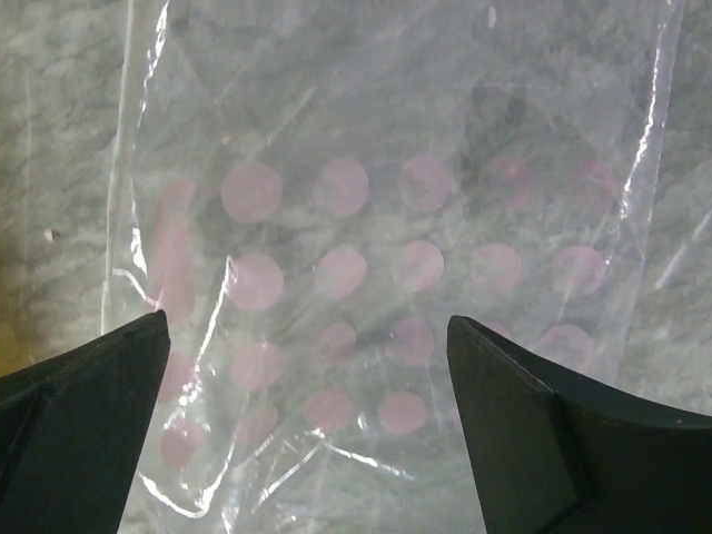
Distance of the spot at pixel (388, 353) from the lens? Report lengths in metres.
0.252
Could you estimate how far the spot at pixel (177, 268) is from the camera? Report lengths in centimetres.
23.3
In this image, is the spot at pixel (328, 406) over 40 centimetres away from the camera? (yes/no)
No
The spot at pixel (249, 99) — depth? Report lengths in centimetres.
21.4
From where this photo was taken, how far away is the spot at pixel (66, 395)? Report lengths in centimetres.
9.0
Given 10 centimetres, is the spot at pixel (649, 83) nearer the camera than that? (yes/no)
No
